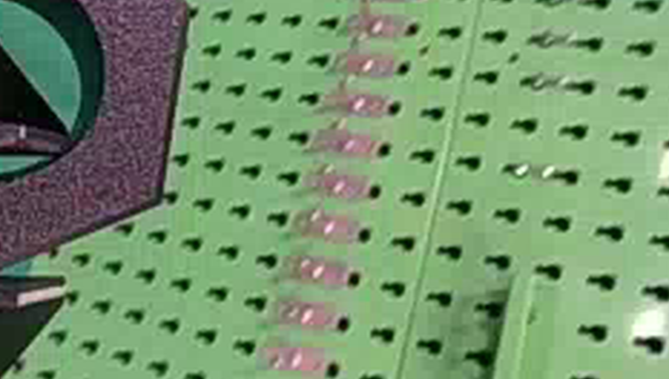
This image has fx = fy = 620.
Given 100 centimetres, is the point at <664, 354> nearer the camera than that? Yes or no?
yes
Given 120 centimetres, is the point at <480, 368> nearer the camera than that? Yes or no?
yes
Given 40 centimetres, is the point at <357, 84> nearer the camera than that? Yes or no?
no
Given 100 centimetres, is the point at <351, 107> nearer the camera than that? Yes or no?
yes
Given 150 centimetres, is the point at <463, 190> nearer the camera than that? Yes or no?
yes
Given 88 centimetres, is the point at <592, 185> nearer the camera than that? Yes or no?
yes
